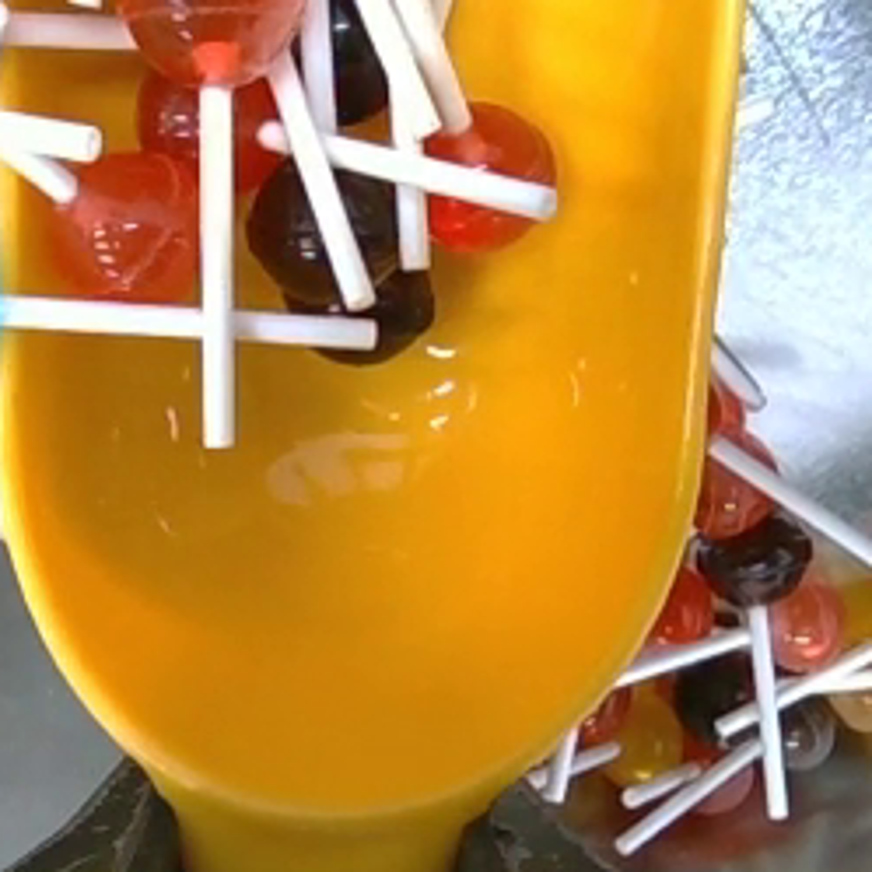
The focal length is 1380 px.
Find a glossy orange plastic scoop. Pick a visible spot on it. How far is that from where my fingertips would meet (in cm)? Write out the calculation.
Where the fingertips would meet: at (325, 758), depth ≈ 14.9 cm
Glossy orange plastic scoop: at (334, 621), depth ≈ 12.3 cm
Forward = object depth − fingertip depth = 12.3 − 14.9 = -2.6 cm
Right of the fingertips ≈ 0.1 cm
Down from the fingertips ≈ -1.6 cm
Total distance = √(forward² + right² + down²) = √((-2.6)² + 0.1² + (-1.6)²) = 3.1 cm
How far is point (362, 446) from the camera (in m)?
0.13
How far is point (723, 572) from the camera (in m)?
0.19
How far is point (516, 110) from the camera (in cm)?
12.7
